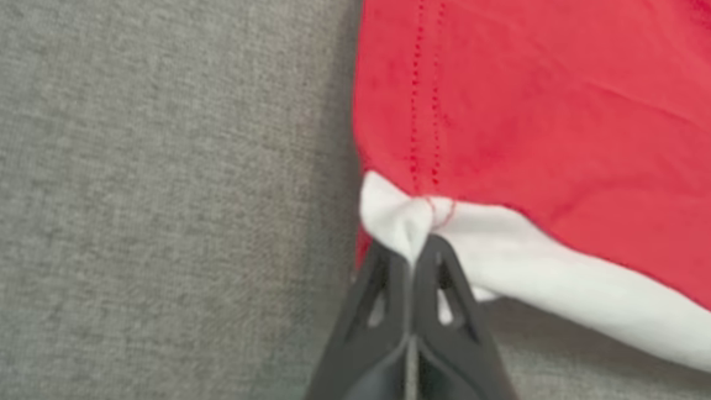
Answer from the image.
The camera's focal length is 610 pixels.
- depth at the surface at 121,353: 8.7 centimetres
- viewer distance to the surface at 84,330: 8.6 centimetres
- closer to viewer the surface at 80,224 vs the surface at 631,389: the surface at 80,224
- more remote of the surface at 674,227 and the surface at 52,62: the surface at 674,227
- estimated depth of the surface at 377,83: 12.4 centimetres
- line length the surface at 674,227 to the surface at 631,389: 4.7 centimetres
